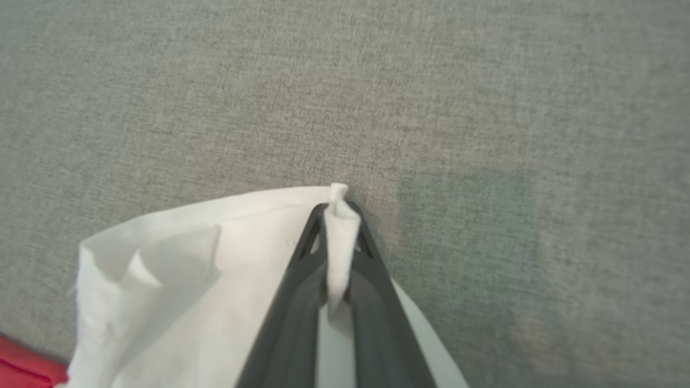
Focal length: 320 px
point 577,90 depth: 96 mm.
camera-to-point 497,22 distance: 104 mm.
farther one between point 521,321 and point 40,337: Point 40,337.
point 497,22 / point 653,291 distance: 90 mm.
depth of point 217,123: 108 mm.
